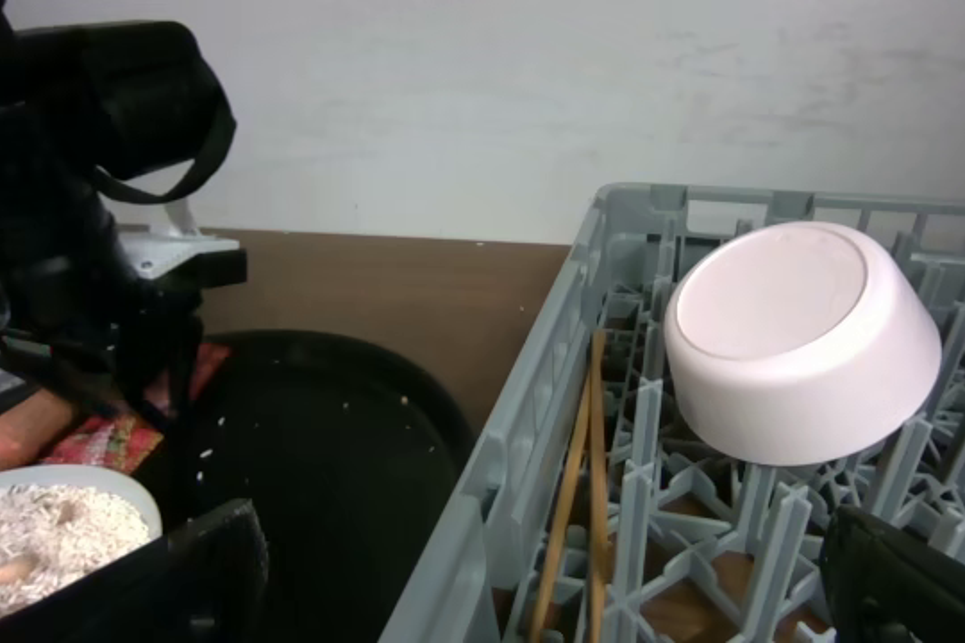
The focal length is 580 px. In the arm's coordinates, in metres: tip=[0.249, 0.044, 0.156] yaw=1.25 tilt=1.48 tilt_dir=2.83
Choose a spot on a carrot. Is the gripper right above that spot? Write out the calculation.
Carrot: at (22, 431)
Where the gripper would land: below the image
Offset right in the image ≈ -0.309 m
Offset up in the image ≈ 0.194 m
Image right, in the arm's axes = (cos(yaw), sin(yaw)) = (cos(1.25), sin(1.25)) = (0.315, 0.949)
Image up, in the arm's axes = (-sin(yaw), cos(yaw)) = (-0.949, 0.315)
Move = offset right × image right + offset up × image up = -0.309 × (0.315, 0.949) + 0.194 × (-0.949, 0.315) = (-0.281, -0.232) m
Goal = tip + move = (0.249, 0.044) + (-0.281, -0.232) = (-0.032, -0.188) m
Distance to move = √((-0.281)² + (-0.232)²) = 0.364 m
Lined up (within 0.02 m)? 0.364 ≥ 0.02, so no
